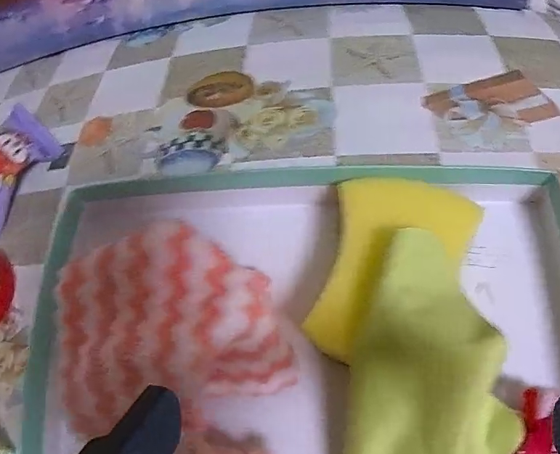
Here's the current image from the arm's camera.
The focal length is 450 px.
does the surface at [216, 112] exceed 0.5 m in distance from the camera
nope
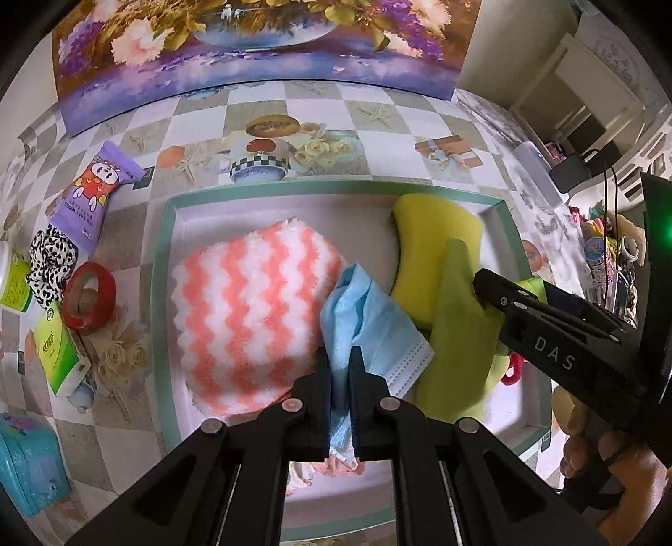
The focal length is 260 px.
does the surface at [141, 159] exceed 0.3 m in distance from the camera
nope
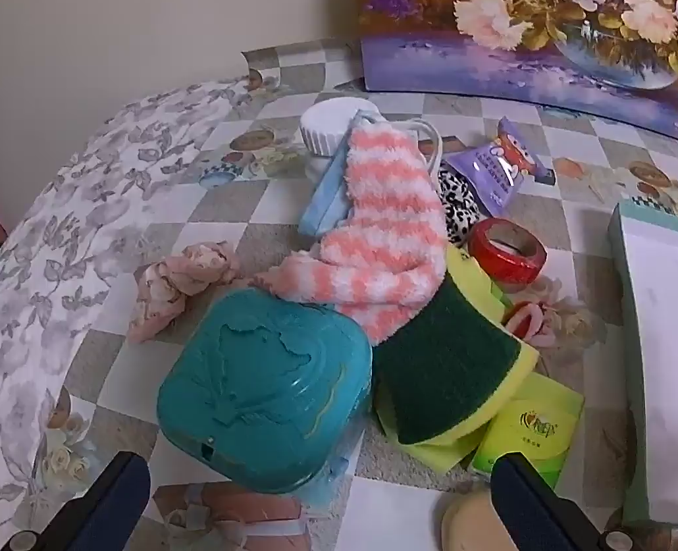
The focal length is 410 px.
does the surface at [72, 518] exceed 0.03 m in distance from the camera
yep
